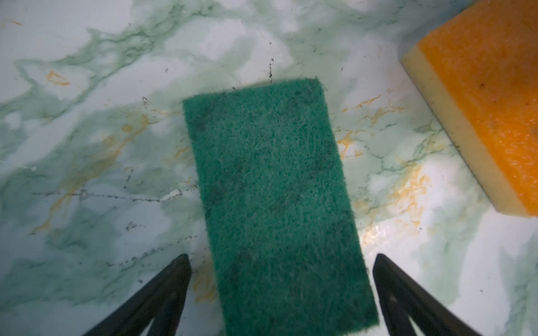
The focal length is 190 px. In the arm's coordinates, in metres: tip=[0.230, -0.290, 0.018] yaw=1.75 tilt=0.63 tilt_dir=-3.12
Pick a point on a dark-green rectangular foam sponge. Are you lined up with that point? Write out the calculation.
Dark-green rectangular foam sponge: at (294, 285)
Spot straight below the gripper: (279, 264)
Error right in the image ≈ 0.006 m
Error up in the image ≈ -0.005 m
Image right, in the arm's axes = (cos(yaw), sin(yaw)) = (cos(1.75), sin(1.75)) = (-0.178, 0.984)
Image up, in the arm's axes = (-sin(yaw), cos(yaw)) = (-0.984, -0.178)
Move = error right × image right + error up × image up = 0.006 × (-0.178, 0.984) + (-0.005) × (-0.984, -0.178) = (0.004, 0.007) m
New position = tip + move = (0.230, -0.290) + (0.004, 0.007) = (0.234, -0.283) m
Distance to move = √(0.004² + 0.007²) = 0.008 m
Lined up (within 0.02 m)? 0.008 < 0.02, so yes
